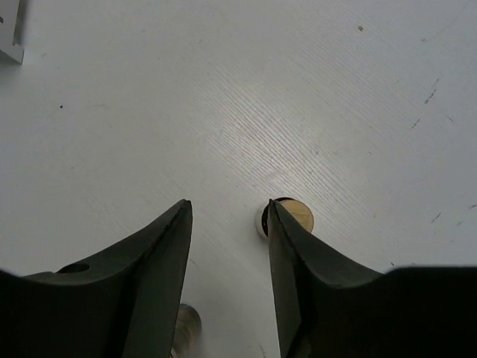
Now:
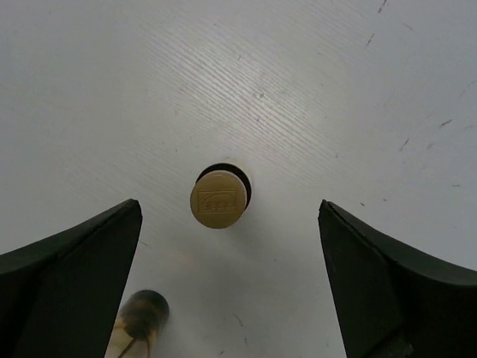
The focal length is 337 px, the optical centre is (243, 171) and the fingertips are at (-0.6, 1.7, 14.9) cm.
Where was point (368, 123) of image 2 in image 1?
[406, 193]
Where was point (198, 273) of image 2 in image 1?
[233, 298]
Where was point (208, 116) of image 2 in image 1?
[269, 161]
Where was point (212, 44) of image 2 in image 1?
[283, 104]
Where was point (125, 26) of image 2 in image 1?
[215, 78]
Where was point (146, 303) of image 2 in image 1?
[185, 315]
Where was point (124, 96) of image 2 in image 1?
[202, 132]
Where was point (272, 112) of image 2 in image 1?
[324, 168]
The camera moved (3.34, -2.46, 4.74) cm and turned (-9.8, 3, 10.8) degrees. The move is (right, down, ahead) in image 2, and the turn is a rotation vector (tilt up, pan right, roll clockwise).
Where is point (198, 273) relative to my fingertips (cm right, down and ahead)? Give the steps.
Match in image 1: (233, 298)
Lens distortion: small
With the camera's turn undone = (233, 298) rotated by (9.8, -3, -10.8) degrees = (234, 237)
Disparity in x = 234 - 198 = 36 px
Pixels from centre = 234 - 243 = -9 px
Depth = (focal length * move right - pixels from centre * move ahead) / disparity = (337 * 3.34 - (-9) * 4.74) / 36 = (1125.58 - (-42.66)) / 36 = 1168.24 / 36 = 32.5 cm
Right of the camera = (x - centre x) * depth / focal length = (198 - 243) * 32.5 / 337 = -4.3 cm
Down from the camera = (y - centre y) * depth / focal length = (273 - 171) * 32.5 / 337 = 9.8 cm
From the fingertips = (right, down, depth) - fingertips = (-4.3, 9.8, 32.5) - (-0.6, 1.7, 14.9) = (-3.7, 8.1, 17.6) cm
Is that point where the fingertips would close? no
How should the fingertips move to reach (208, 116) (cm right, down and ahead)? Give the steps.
Match in image 1: (269, 161)
Lens distortion: small
With the camera's turn undone = (269, 161) rotated by (9.8, -3, -10.8) degrees = (244, 100)
Disparity in x = 244 - 208 = 36 px
Pixels from centre = 244 - 243 = 1 px
Depth = (focal length * move right - pixels from centre * move ahead) / disparity = (337 * 3.34 - 1 * 4.74) / 36 = (1125.58 - 4.74) / 36 = 1120.84 / 36 = 31.1 cm
Right of the camera = (x - centre x) * depth / focal length = (208 - 243) * 31.1 / 337 = -3.2 cm
Down from the camera = (y - centre y) * depth / focal length = (116 - 171) * 31.1 / 337 = -5.1 cm
From the fingertips = (right, down, depth) - fingertips = (-3.2, -5.1, 31.1) - (-0.6, 1.7, 14.9) = (-2.6, -6.8, 16.2) cm
Is that point where the fingertips would close? no
